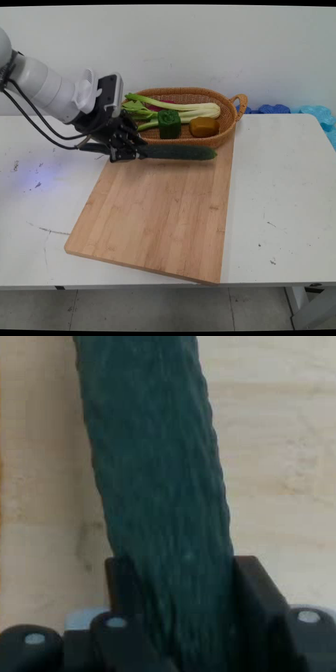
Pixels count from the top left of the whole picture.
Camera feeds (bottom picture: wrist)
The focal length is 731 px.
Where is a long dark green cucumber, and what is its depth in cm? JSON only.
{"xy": [149, 432], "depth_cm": 19.4}
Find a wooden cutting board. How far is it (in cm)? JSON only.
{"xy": [331, 408], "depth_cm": 30.3}
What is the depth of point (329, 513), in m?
0.292
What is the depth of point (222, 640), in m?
0.179
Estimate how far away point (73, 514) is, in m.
0.323
